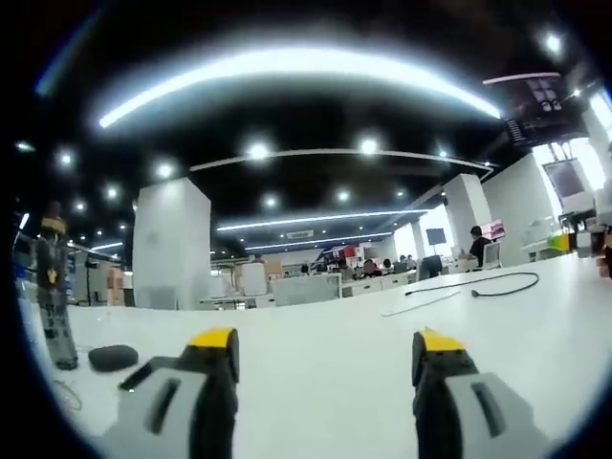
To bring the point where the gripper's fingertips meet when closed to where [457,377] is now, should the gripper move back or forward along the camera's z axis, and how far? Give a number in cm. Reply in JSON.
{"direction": "back", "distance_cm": 6.6}

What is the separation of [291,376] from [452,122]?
385.3 centimetres

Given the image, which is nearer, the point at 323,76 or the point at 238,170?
the point at 323,76

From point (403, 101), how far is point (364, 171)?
6.244ft

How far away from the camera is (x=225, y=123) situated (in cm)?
223.2

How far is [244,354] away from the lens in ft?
1.047

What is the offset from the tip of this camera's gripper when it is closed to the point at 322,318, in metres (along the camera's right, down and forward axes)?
(0.007, 0.222, 0.496)

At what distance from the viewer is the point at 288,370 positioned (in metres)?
0.249

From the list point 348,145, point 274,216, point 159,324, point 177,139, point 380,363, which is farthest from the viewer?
point 274,216

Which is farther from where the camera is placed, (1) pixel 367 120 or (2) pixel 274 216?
(2) pixel 274 216

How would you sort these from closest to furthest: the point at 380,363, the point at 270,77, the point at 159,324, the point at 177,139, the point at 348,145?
the point at 380,363, the point at 159,324, the point at 270,77, the point at 177,139, the point at 348,145

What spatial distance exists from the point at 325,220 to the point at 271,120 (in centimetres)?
362.0

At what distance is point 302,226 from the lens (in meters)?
5.809

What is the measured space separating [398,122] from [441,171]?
223.9 cm

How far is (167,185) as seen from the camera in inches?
91.81

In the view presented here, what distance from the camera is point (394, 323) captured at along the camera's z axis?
0.418 metres

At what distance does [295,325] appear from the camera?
556 mm

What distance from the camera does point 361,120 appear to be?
2596mm

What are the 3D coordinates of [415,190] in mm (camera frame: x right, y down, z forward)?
(2612, -1244, 5084)

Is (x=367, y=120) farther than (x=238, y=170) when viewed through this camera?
No

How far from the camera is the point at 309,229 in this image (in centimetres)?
585.5

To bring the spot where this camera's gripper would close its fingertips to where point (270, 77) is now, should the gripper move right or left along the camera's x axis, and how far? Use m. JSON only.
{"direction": "left", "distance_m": 0.577}

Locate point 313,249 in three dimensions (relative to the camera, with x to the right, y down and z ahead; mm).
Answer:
(-247, 406, 6059)

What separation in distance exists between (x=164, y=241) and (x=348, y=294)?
261.0 cm

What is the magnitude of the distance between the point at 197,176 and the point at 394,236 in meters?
5.814

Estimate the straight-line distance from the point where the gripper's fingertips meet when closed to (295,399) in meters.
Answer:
0.140

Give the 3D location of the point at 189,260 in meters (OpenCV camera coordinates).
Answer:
(-1.877, 0.356, 2.421)
